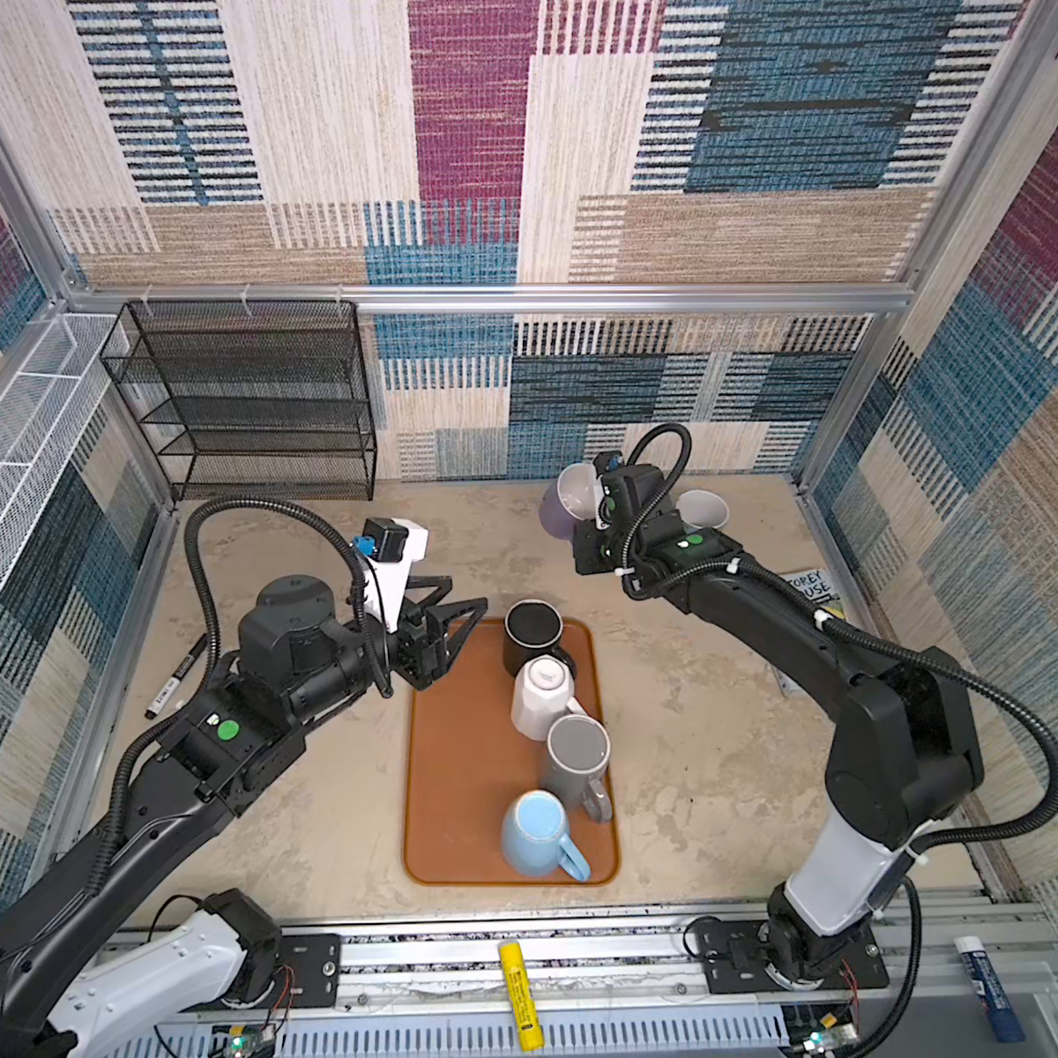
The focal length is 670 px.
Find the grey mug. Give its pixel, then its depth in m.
(578, 747), 0.793 m
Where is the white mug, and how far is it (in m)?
(544, 685), 0.848 m
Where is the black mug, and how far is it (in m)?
(532, 626), 0.922 m
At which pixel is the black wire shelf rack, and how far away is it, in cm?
(211, 384), 110.6 cm
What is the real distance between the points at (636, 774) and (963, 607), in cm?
49.2
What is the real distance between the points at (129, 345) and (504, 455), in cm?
63.0
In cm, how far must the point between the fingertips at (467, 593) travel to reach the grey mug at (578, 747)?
27.1
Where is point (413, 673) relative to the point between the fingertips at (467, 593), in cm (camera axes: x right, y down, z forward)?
-4.7, 6.4, -7.5
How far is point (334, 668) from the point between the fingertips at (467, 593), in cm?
16.2
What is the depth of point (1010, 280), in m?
0.801
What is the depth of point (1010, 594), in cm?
81.6
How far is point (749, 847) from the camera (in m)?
0.834
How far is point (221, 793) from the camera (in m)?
0.466
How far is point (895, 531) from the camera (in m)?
1.036
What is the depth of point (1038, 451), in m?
0.766
